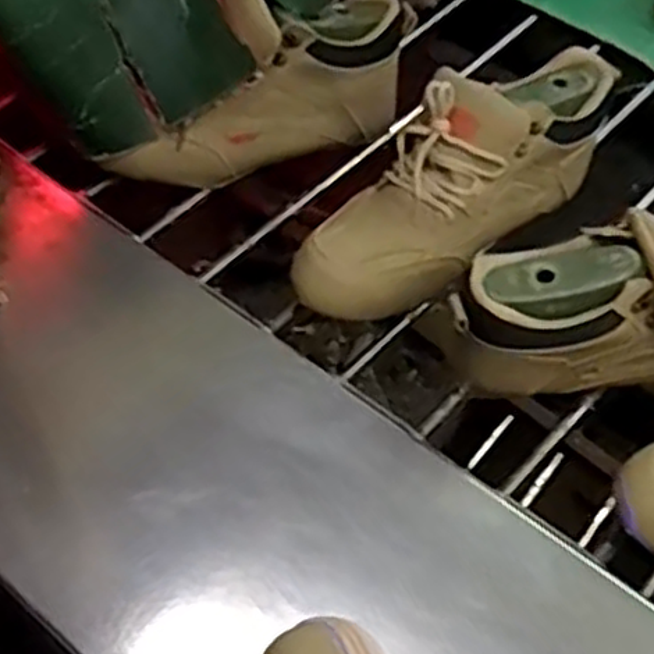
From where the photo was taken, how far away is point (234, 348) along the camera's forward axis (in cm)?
60.9

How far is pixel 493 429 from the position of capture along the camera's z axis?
0.935 m

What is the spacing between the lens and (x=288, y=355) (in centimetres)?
59.7

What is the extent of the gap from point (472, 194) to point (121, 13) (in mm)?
289

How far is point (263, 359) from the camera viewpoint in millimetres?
597

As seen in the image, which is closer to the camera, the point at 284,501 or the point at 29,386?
the point at 284,501

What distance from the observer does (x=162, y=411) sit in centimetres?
58.4

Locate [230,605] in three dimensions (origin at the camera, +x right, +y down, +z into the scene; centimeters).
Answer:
(-5.6, 16.1, 49.5)

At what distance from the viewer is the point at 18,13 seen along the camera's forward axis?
0.619 m

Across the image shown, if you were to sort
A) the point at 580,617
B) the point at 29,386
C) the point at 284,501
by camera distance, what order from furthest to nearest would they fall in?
the point at 29,386
the point at 284,501
the point at 580,617

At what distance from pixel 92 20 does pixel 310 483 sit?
361 mm

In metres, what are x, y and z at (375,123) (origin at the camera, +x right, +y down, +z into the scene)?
(0.039, -0.165, 0.757)

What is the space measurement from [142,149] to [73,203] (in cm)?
6.9

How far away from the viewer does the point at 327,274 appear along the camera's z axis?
623 millimetres

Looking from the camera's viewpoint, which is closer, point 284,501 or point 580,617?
point 580,617

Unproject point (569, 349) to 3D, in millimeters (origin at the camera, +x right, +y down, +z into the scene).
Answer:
(152, 16, 563)

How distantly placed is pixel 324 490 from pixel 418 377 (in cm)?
38.8

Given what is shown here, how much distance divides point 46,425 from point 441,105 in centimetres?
34.0

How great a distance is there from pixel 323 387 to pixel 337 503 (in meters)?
0.081

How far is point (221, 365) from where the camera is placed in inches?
23.74

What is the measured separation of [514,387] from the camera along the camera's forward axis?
59.3 cm

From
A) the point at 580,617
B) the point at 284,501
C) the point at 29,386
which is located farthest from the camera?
the point at 29,386

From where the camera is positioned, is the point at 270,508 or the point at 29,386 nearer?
the point at 270,508
